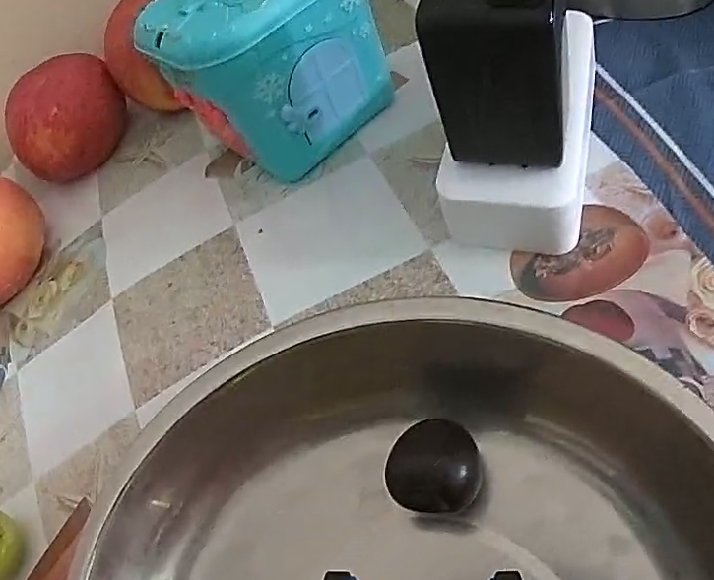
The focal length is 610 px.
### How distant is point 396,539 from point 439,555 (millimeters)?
15

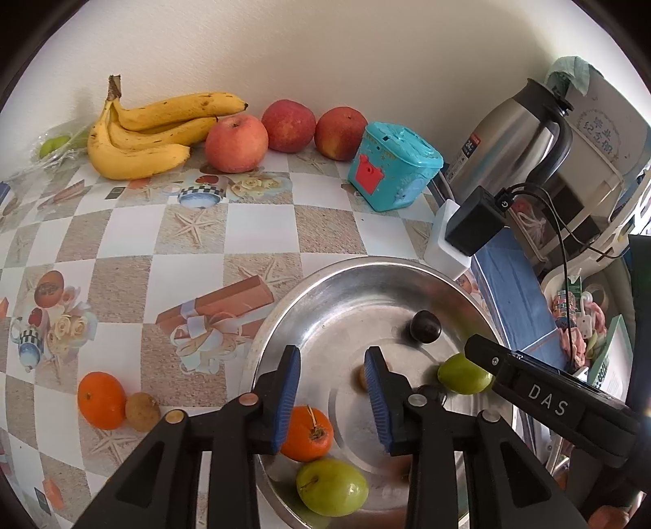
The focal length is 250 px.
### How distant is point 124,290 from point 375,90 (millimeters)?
420

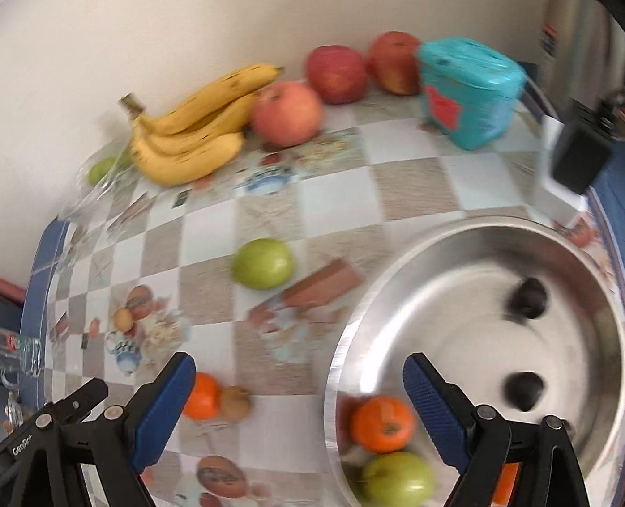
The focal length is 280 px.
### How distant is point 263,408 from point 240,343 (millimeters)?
55

